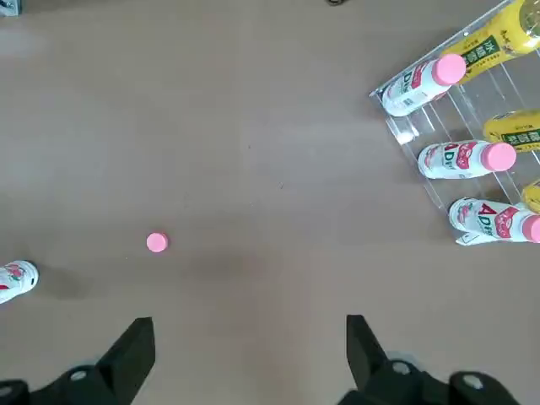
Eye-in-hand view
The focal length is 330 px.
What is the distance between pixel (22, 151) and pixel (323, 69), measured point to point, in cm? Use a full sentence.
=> As the crow flies, pixel (22, 151) to pixel (323, 69) is 61.8 cm.
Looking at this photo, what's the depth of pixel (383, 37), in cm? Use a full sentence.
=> Judging by eye, pixel (383, 37) is 61.6 cm from the camera.
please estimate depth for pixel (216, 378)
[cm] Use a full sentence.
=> From the viewpoint of this photo, pixel (216, 378) is 68.6 cm away.
